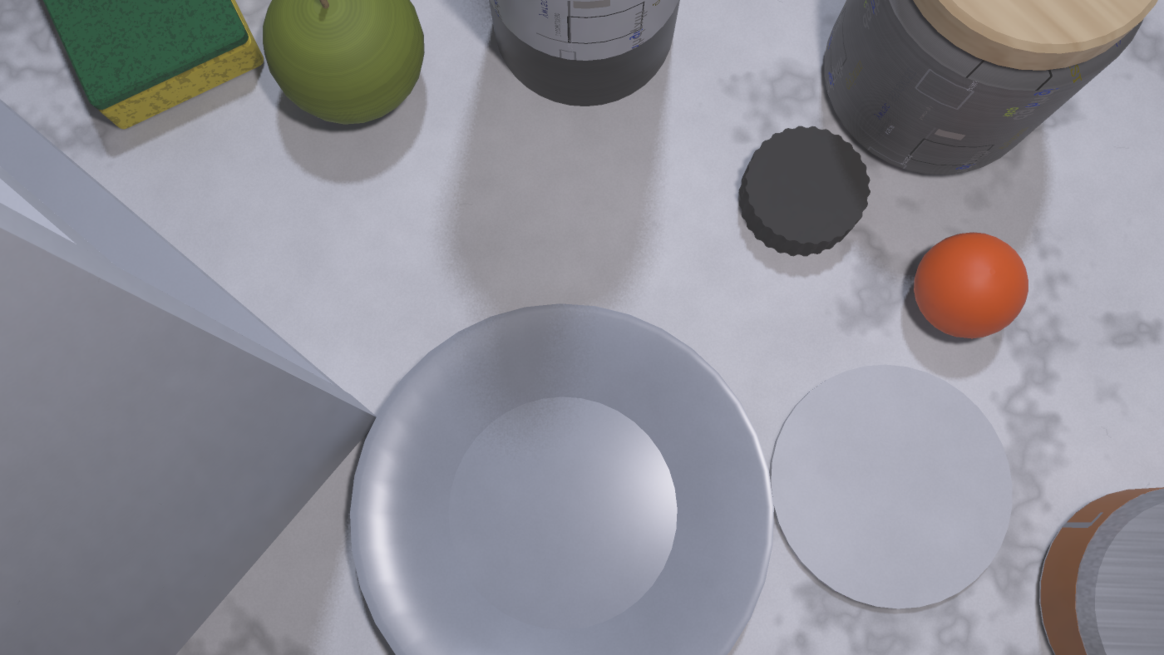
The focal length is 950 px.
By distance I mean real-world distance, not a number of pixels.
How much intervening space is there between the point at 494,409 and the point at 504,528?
4.5 centimetres

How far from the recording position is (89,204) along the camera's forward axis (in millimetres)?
368

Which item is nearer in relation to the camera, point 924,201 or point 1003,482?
point 1003,482

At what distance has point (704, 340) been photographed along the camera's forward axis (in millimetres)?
372

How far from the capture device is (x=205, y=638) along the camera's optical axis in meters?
0.35

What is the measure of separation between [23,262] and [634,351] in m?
0.24

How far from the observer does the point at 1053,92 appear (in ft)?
1.01

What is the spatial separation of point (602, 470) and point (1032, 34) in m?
0.20

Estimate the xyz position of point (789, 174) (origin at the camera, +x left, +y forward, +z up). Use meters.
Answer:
(-0.080, 0.367, 0.060)

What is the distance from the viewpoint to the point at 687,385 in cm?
35.4

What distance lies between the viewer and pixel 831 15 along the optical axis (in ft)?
1.31

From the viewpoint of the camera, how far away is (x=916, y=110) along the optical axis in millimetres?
337

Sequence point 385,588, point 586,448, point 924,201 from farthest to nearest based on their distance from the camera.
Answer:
point 924,201 > point 586,448 > point 385,588

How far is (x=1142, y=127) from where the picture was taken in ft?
1.28

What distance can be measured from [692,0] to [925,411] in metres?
0.20

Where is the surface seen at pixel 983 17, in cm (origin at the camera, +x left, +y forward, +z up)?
(-12.2, 28.9, 9.4)

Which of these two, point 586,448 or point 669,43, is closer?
point 586,448
